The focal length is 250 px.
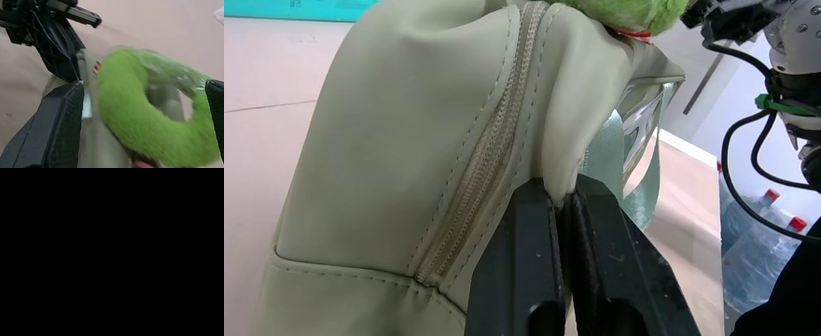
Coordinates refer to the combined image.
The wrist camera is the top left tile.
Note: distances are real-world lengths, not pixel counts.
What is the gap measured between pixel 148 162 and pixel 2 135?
17.8 centimetres

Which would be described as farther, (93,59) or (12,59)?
(12,59)

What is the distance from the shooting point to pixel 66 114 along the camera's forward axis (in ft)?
0.256

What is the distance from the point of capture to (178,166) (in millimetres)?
134

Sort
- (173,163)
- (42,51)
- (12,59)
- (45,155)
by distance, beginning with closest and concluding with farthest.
1. (45,155)
2. (173,163)
3. (42,51)
4. (12,59)

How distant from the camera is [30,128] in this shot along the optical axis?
0.072 m

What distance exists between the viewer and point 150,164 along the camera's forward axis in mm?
137

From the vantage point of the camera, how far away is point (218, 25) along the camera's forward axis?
61.7 cm

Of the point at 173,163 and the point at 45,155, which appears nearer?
the point at 45,155

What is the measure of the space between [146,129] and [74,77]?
6.4cm

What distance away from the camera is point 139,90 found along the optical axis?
14.8 cm

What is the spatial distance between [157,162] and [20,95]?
20.8 centimetres

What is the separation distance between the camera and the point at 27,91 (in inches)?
11.94

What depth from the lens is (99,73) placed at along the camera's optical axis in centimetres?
15.5

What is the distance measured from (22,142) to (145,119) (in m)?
0.082

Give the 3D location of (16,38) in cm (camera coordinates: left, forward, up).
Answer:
(7.7, 20.6, 3.7)

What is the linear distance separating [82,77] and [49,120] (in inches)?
3.60

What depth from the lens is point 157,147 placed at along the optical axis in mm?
135

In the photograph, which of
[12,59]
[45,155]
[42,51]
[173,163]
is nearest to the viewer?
[45,155]

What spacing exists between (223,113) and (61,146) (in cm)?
5.6

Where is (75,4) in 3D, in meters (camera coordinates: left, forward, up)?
(0.031, 0.211, 0.067)

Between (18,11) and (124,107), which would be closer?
(124,107)

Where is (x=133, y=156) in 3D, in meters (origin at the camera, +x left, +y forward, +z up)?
(-0.012, 0.142, -0.039)
